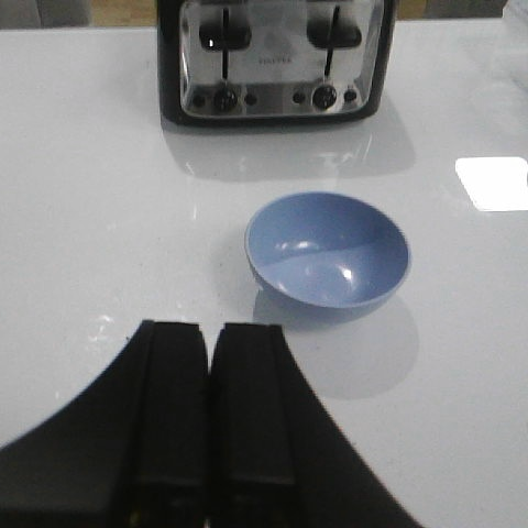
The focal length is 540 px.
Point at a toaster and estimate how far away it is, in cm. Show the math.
Location: (239, 61)
Opposite edges: (158, 62), (386, 62)
Apparent size = 386 - 158 = 228 px
Real size ~ 25.6 cm
Distance = focal length * real size / apparent size = 540 * 25.6 / 228 = 60.6 cm
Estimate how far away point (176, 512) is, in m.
0.072
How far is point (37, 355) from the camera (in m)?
0.440
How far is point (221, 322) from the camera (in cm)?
46.2
